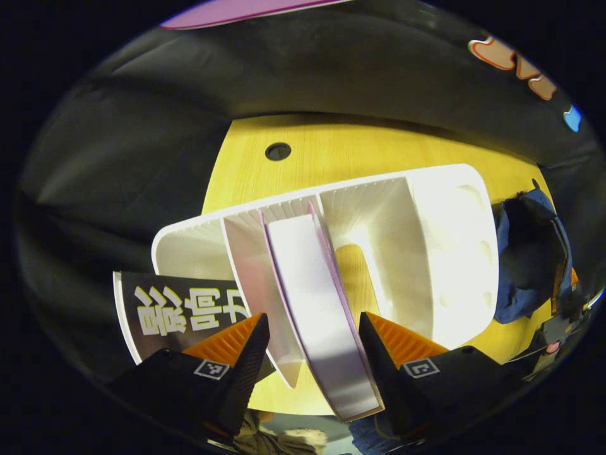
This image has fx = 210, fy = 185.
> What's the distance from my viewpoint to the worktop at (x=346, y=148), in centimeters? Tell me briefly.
The worktop at (x=346, y=148) sits 39.5 cm from the camera.
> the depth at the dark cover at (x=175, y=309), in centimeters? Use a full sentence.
Relative to the camera, the dark cover at (x=175, y=309) sits at a depth of 12.8 cm.
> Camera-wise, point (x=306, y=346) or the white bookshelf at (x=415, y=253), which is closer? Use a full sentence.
Between point (x=306, y=346) and the white bookshelf at (x=415, y=253), the one more in the foreground is point (x=306, y=346).
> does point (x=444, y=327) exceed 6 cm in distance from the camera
yes
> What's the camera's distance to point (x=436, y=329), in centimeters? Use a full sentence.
From the viewpoint of this photo, point (x=436, y=329) is 14.5 cm away.
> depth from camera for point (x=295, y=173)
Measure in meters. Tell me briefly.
The distance from the camera to point (x=295, y=173) is 0.386 m.
